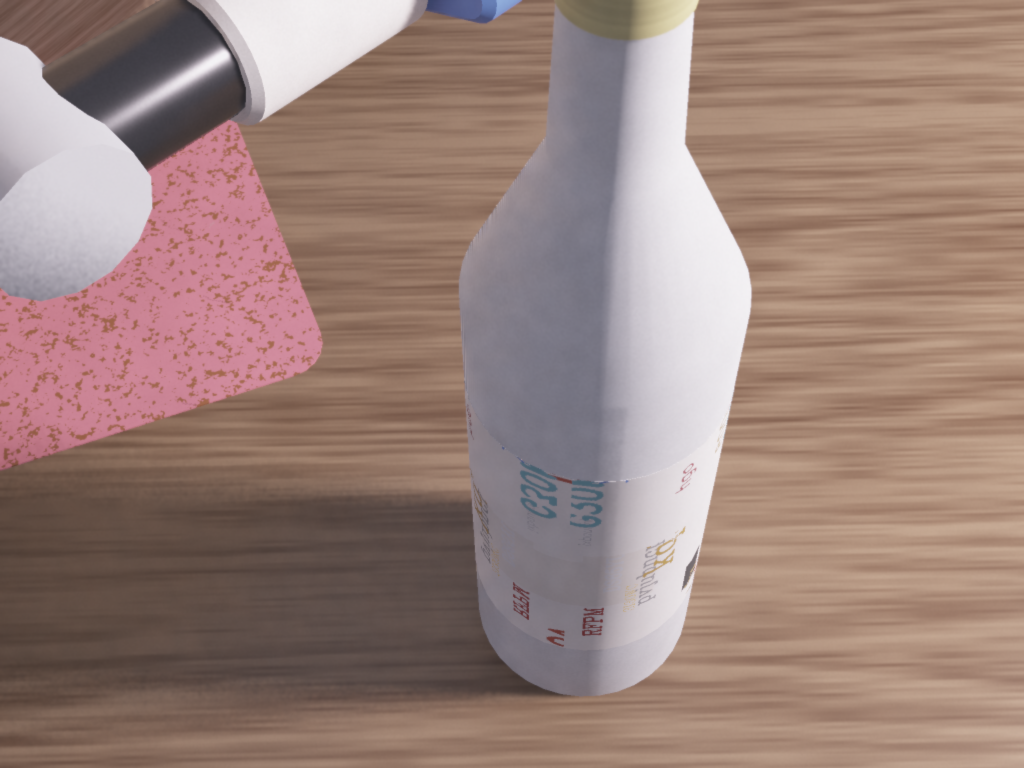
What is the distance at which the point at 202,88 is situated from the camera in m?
0.44

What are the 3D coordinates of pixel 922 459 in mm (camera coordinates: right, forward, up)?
(160, 562, -29)

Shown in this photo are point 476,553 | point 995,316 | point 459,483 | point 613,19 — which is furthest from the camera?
point 995,316

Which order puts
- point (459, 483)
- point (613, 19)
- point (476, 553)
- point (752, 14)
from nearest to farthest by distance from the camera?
point (613, 19), point (476, 553), point (459, 483), point (752, 14)

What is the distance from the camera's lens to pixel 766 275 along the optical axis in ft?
2.01

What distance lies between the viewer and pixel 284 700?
0.51 metres

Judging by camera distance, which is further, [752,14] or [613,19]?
[752,14]

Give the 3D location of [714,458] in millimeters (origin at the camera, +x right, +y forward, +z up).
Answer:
(58, 413, -21)

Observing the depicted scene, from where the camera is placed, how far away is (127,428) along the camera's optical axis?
0.57 metres

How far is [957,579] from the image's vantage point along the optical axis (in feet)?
1.75

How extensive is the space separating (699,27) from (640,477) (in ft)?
1.23

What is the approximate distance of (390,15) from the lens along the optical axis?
1.561 ft

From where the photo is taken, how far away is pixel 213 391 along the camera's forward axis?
0.58 metres

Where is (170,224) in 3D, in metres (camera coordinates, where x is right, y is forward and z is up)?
(-0.149, 0.631, 0.070)

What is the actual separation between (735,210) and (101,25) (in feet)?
0.92

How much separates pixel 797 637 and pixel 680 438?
173 millimetres

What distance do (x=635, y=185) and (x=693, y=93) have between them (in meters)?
0.37

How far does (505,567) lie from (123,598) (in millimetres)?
164

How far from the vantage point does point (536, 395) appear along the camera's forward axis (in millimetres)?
359

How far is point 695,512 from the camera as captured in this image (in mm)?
427

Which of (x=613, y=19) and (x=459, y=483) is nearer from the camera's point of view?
(x=613, y=19)

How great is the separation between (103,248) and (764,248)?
299 millimetres
